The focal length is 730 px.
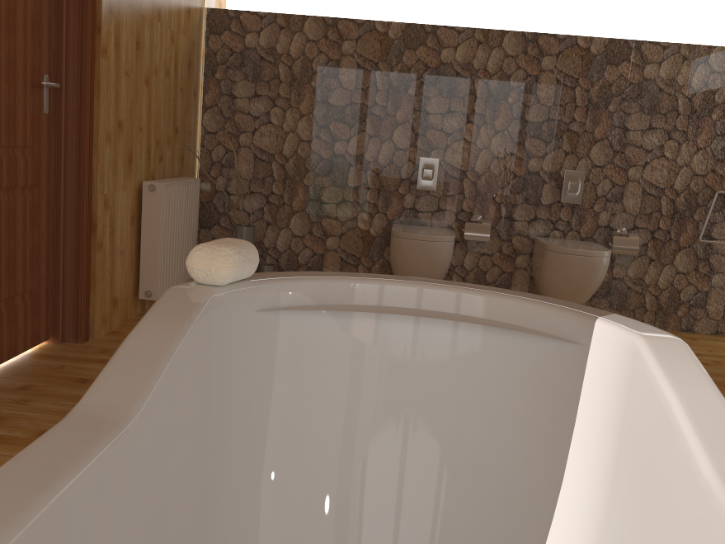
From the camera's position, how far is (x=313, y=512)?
1.43 m

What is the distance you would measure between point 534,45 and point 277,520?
3.69 meters

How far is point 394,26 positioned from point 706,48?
1.82 meters

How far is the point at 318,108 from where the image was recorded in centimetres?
451

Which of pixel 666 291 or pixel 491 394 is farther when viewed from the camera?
pixel 666 291

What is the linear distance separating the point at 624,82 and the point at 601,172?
0.53 metres

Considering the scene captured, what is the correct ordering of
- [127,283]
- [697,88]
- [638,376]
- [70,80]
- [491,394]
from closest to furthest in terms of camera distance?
[638,376], [491,394], [70,80], [127,283], [697,88]

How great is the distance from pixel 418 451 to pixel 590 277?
290 cm

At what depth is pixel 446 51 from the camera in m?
4.41

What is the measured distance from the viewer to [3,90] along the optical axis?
2641 millimetres

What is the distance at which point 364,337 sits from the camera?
1485 millimetres

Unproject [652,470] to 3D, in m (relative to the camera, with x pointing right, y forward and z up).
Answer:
(0.41, 1.05, -0.28)

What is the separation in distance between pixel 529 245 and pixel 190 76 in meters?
2.29

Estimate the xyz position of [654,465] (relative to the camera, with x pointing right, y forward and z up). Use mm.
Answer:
(416, 1046, -276)

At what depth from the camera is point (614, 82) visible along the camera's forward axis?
4385mm

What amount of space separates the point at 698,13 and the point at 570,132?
96cm

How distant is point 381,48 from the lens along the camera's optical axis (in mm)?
4432

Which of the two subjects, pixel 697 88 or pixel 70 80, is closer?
pixel 70 80

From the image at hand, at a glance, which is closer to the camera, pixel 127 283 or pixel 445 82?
pixel 127 283

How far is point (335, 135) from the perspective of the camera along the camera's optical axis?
4.53 metres

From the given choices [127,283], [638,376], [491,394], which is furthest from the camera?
[127,283]

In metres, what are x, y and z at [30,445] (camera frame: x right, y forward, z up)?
(-0.37, 0.80, -0.19)

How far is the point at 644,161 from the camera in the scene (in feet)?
14.6
